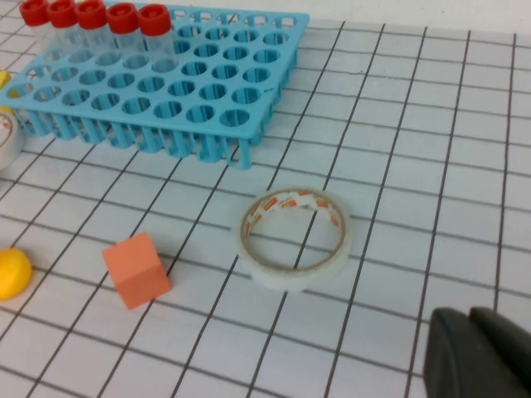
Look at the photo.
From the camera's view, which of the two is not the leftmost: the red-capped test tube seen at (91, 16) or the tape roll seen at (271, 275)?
the tape roll
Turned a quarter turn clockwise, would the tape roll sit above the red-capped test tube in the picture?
no
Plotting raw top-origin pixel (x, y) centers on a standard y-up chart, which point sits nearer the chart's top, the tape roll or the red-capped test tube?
the tape roll
